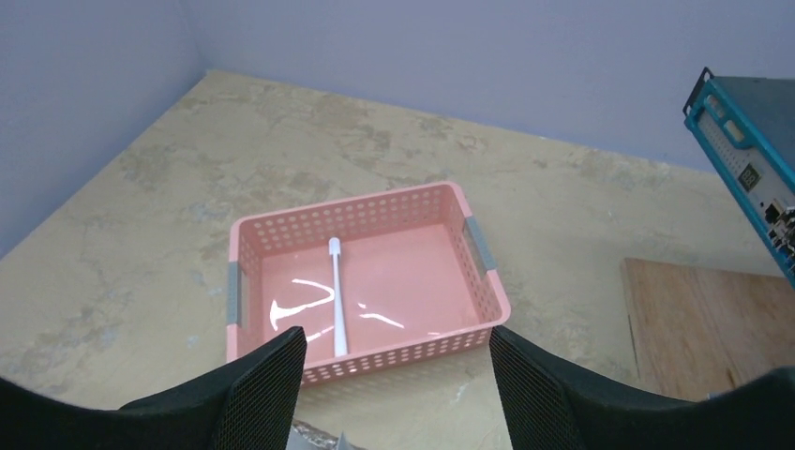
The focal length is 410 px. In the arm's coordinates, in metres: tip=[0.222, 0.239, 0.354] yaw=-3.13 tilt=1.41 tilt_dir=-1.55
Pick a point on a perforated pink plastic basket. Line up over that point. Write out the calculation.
Perforated pink plastic basket: at (352, 205)
Going straight down, the gripper lands: below the image
Gap right in the image ≈ -0.073 m
Gap up in the image ≈ 0.296 m
Image right, in the arm's axes = (cos(yaw), sin(yaw)) = (cos(-3.13), sin(-3.13)) = (-1.000, -0.012)
Image up, in the arm's axes = (-sin(yaw), cos(yaw)) = (0.012, -1.000)
Move = gap right × image right + gap up × image up = -0.073 × (-1.000, -0.012) + 0.296 × (0.012, -1.000) = (0.077, -0.295) m
New position = tip + move = (0.222, 0.239) + (0.077, -0.295) = (0.299, -0.056) m
Distance to move = √(0.077² + (-0.295)²) = 0.305 m
Lined up already (within 0.02 m)? 0.305 ≥ 0.02, so no
